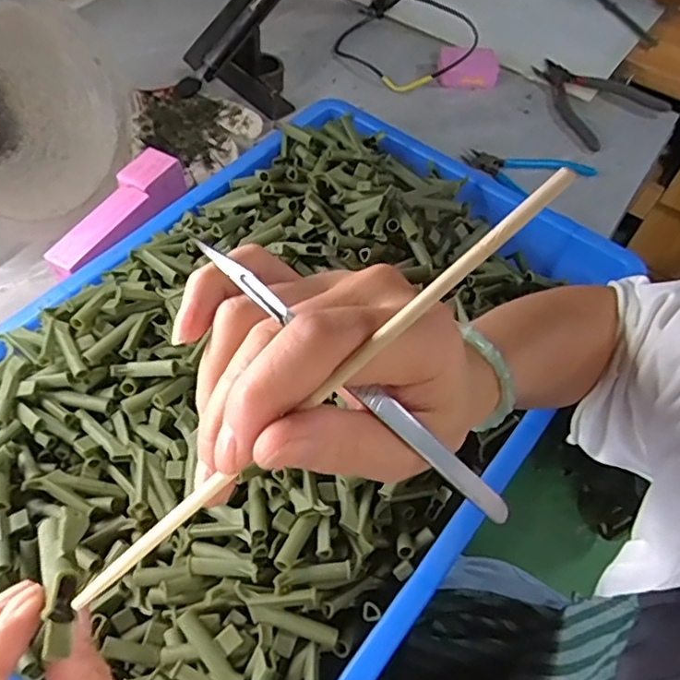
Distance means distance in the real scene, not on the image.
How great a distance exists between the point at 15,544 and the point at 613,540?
1087 mm

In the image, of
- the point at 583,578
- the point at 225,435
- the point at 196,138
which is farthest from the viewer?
the point at 583,578

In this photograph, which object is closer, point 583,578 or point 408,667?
point 408,667

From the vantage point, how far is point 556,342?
13.27 inches

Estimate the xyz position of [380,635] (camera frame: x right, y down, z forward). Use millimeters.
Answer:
(24, 177, 359)

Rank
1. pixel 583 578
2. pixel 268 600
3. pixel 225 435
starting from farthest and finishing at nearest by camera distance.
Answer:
pixel 583 578
pixel 268 600
pixel 225 435

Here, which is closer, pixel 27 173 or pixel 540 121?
pixel 27 173

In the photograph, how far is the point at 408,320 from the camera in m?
0.165

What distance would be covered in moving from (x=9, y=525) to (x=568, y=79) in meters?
0.817

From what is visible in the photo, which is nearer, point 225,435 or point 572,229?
point 225,435

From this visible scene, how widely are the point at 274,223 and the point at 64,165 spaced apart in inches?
10.77

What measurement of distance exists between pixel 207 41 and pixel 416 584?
0.641 m

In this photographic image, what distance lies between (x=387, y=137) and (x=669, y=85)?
20.09 inches

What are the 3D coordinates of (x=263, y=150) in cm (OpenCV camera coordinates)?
(-7.6, -18.8, 59.3)

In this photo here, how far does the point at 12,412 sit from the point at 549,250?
0.472m

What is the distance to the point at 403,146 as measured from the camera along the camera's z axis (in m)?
0.615

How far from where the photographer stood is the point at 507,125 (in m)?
0.775

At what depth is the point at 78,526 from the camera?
0.210 m

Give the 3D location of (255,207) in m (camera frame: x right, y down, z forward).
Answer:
(-0.075, -0.118, 0.528)

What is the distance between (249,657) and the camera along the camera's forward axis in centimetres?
34.4

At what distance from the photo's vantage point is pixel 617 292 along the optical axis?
1.287ft

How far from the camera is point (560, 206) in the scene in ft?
2.269

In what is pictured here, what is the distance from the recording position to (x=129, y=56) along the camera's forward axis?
910mm
